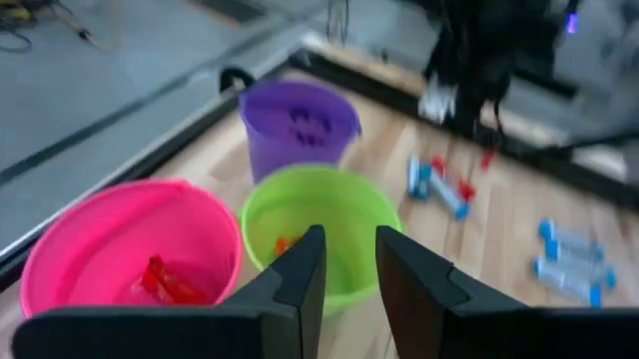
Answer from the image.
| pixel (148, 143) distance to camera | 162cm |
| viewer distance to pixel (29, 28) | 209cm |
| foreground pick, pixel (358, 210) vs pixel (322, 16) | pixel (358, 210) |
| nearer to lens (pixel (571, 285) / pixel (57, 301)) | pixel (57, 301) |
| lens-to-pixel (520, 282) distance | 43cm |
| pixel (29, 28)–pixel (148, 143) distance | 139cm |
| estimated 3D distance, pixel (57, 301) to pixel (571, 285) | 57cm |
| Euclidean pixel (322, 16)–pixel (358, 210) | 327cm |
